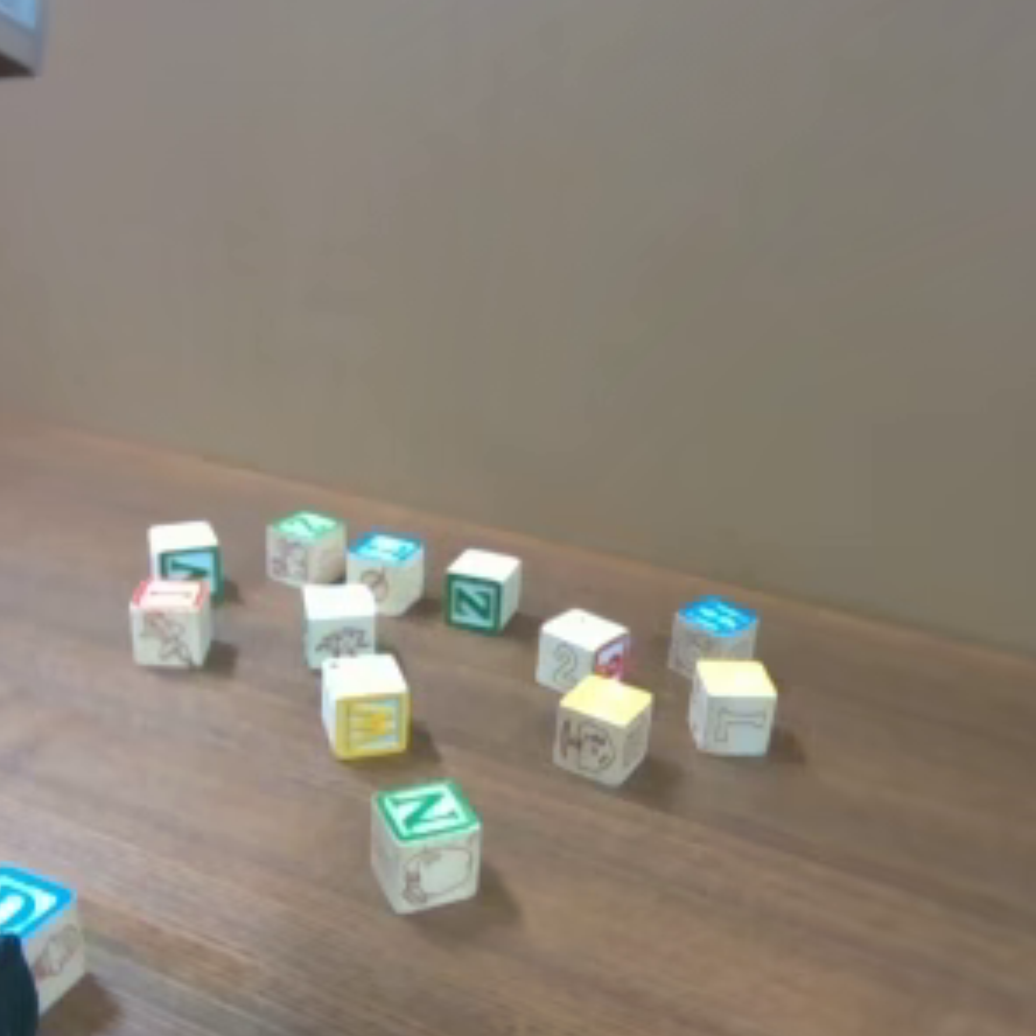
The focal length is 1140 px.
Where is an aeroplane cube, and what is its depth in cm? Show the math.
Position in the image: (428, 827)
Opposite edges: (427, 785), (427, 908)
Apparent span = 908 − 785 = 123 px
True span ≈ 4.0 cm
Depth = focal length × true span / apparent span = 1140 × 4.0 / 123 = 37.1 cm
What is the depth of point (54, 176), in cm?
73.6
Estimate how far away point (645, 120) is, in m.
0.582
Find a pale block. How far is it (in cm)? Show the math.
Position in the image: (582, 642)
Opposite edges: (540, 651), (628, 651)
Apparent span = 628 − 540 = 88 px
True span ≈ 4.0 cm
Depth = focal length × true span / apparent span = 1140 × 4.0 / 88 = 51.8 cm
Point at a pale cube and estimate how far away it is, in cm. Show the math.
Position in the image: (365, 687)
Opposite edges: (360, 656), (372, 753)
Apparent span = √((372 − 360)² + (753 − 656)²) = 98 px
True span ≈ 4.0 cm
Depth = focal length × true span / apparent span = 1140 × 4.0 / 98 = 46.5 cm
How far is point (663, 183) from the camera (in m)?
0.591
